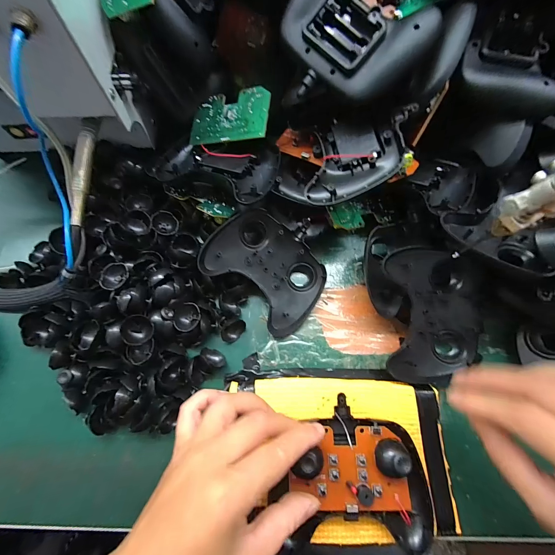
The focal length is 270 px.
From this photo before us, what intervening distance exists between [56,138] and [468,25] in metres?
0.402

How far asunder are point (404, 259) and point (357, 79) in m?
0.163

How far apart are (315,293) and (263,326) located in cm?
6.5

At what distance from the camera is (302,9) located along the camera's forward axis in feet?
0.742

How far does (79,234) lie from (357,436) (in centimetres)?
31.1

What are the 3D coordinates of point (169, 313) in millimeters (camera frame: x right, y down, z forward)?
(-103, 34, 255)

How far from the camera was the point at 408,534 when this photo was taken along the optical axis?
0.684 feet

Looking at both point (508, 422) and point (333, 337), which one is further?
point (333, 337)

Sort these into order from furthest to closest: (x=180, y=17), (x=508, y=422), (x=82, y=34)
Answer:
1. (x=180, y=17)
2. (x=82, y=34)
3. (x=508, y=422)

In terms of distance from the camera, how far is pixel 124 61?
0.262m

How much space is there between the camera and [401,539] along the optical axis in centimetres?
20.7

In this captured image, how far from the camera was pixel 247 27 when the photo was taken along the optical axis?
280 millimetres

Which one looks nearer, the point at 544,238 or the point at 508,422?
the point at 508,422

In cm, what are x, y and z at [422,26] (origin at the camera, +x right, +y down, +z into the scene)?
(11.1, -19.3, 21.1)

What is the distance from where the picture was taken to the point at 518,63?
235mm

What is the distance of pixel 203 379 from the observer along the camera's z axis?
10.24 inches

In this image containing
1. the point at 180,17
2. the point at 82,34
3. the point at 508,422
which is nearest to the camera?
the point at 508,422

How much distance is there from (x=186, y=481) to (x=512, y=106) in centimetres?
37.1

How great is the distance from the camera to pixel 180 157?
0.983 ft

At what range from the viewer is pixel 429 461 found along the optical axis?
0.238 metres

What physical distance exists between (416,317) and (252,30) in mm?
338

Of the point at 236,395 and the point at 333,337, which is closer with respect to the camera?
the point at 236,395

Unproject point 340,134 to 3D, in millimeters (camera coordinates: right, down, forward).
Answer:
(60, -138, 264)
